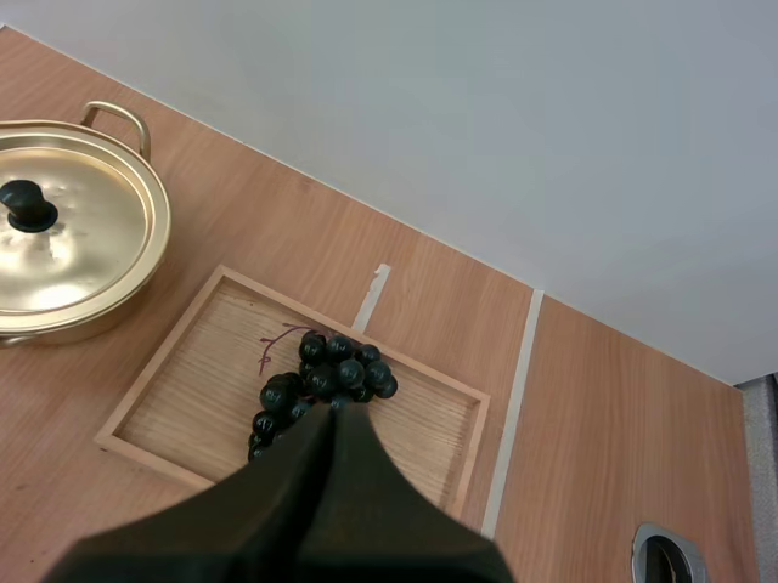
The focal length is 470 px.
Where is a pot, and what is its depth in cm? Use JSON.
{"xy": [85, 227], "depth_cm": 32.6}
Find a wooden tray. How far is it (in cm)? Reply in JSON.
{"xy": [182, 422], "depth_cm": 34.8}
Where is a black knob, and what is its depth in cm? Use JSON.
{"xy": [30, 213], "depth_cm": 30.0}
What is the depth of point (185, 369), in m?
0.365
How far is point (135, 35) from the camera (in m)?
0.425
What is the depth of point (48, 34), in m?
0.460
